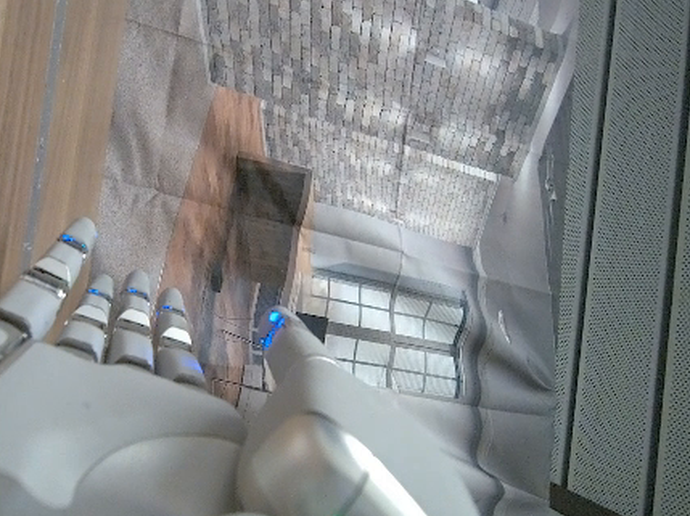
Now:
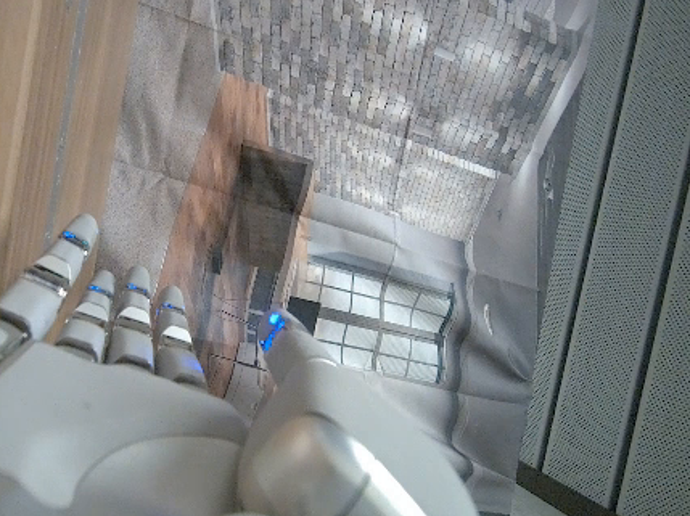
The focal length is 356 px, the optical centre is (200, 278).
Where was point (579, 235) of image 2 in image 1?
[578, 239]
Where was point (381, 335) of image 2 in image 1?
[394, 349]
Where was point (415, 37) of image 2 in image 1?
[405, 45]
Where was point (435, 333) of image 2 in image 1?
[449, 344]
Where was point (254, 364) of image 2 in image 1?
[262, 386]
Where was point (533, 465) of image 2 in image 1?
[557, 480]
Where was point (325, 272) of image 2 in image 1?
[331, 285]
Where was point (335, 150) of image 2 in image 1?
[333, 158]
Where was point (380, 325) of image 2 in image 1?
[392, 338]
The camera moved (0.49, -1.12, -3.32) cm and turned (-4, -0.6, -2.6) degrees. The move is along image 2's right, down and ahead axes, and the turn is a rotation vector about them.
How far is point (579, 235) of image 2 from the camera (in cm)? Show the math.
Same point in image 1: (578, 239)
Lens distortion: small
With the camera's turn undone = (578, 239) rotated by (4, 0.6, 2.6) degrees = (591, 231)
Shift in x = 591 − 579 = 12 px
Pixels from centre = 591 − 200 = 391 px
Depth = (focal length × move right − pixels from centre × move ahead) / shift = (356 × 0.49 − 391 × (-3.32)) / 12 = (174.44 − (-1298.12)) / 12 = 1472.56 / 12 = 122.7 cm
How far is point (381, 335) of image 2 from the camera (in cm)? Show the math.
Same point in image 1: (394, 349)
Lens distortion: small
With the camera's turn undone = (394, 349) rotated by (4, 0.6, 2.6) degrees = (394, 333)
Shift in x = 394 − 381 = 13 px
Pixels from centre = 394 − 200 = 194 px
Depth = (focal length × move right − pixels from centre × move ahead) / shift = (356 × 0.49 − 194 × (-3.32)) / 13 = (174.44 − (-644.08)) / 13 = 818.52 / 13 = 63.0 cm
